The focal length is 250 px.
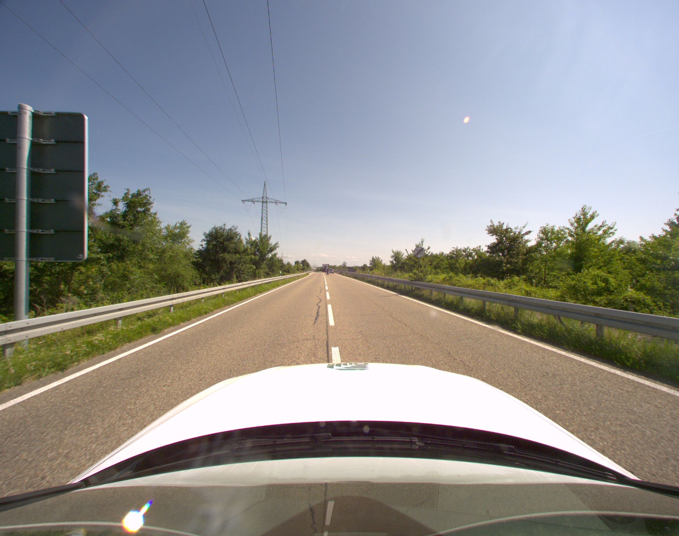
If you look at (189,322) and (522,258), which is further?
(522,258)

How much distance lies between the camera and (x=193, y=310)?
8.20 m

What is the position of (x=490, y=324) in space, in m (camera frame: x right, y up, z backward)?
(3.77, -1.47, -6.55)

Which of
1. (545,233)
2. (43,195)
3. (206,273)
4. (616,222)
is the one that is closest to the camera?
(43,195)

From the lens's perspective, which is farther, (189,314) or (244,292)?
(244,292)

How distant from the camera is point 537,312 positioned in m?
6.57

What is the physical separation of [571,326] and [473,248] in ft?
69.1

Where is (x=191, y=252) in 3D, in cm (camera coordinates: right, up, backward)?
(-1925, 168, -3205)

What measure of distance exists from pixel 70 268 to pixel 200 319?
10.9m

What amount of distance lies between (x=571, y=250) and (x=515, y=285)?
5.04m

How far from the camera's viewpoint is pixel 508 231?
18591 millimetres

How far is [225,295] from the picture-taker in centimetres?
1182

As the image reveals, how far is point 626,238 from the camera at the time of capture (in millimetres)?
16270

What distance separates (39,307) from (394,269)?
35.2 m

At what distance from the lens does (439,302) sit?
1009cm

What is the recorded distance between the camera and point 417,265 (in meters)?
31.2

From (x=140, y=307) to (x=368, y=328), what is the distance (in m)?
5.77

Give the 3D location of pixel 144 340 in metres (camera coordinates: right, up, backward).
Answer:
(-4.32, -1.57, -5.49)

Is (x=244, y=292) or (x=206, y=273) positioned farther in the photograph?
(x=206, y=273)

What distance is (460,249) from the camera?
25921 mm

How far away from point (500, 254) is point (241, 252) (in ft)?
90.5

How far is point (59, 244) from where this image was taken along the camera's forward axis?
18.6ft

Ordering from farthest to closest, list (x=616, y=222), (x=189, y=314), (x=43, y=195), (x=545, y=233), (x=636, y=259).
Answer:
(x=545, y=233), (x=636, y=259), (x=616, y=222), (x=189, y=314), (x=43, y=195)
